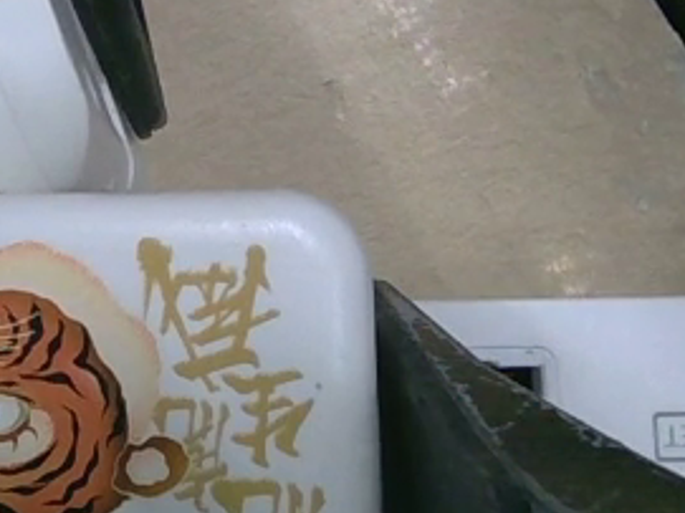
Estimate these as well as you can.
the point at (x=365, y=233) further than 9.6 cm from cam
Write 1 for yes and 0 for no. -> 1
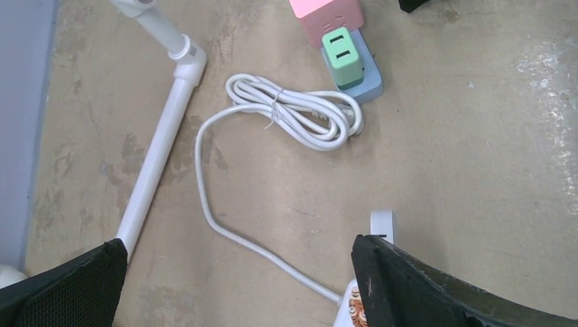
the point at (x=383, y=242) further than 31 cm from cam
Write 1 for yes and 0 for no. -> 0
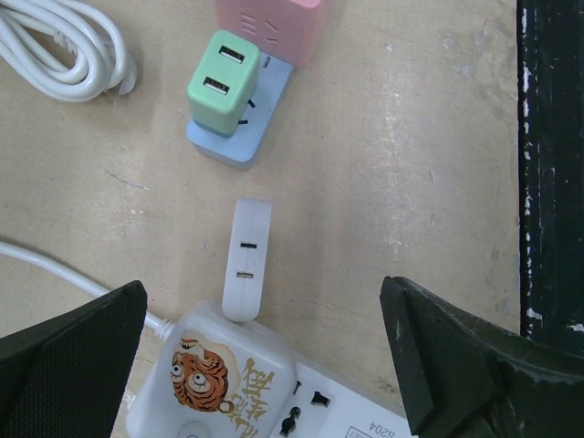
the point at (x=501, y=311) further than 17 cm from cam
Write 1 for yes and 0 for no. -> 1
